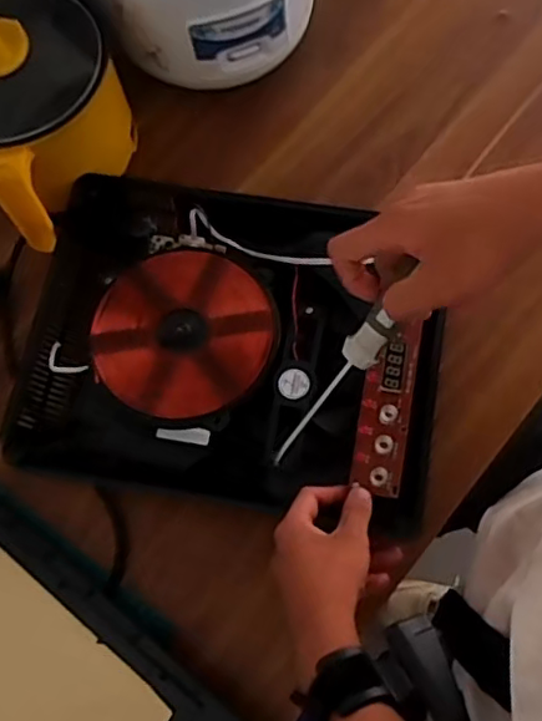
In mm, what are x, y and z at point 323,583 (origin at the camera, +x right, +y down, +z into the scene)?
(35, 148, 456)

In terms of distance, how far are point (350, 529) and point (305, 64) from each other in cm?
48.3

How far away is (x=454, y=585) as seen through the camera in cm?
117.9

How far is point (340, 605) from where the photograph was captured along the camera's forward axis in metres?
0.444

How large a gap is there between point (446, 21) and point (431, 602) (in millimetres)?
889

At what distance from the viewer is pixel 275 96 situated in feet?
2.360

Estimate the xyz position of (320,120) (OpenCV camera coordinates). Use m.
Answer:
(0.051, -0.242, 0.708)

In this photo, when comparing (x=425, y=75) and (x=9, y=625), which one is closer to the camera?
(x=9, y=625)

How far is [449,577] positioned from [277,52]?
915 mm

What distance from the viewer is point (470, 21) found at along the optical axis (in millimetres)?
732

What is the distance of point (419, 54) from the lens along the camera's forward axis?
2.363ft

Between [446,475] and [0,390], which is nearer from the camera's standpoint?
[446,475]

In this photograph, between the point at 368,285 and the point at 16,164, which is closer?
the point at 368,285

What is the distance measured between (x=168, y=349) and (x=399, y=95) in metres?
0.356

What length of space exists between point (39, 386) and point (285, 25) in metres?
0.407

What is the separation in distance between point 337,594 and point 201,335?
24.7 cm

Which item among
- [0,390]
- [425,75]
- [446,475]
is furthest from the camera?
[425,75]

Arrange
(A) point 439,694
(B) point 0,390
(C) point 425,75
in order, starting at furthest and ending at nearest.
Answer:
(C) point 425,75 > (B) point 0,390 > (A) point 439,694

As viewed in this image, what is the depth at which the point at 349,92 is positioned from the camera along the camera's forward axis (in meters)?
0.713

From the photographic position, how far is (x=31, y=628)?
0.618 metres

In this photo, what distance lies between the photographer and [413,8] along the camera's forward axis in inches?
29.35

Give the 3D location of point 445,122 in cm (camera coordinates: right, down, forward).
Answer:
(17.2, -23.4, 68.5)

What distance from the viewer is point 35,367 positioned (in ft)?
2.083
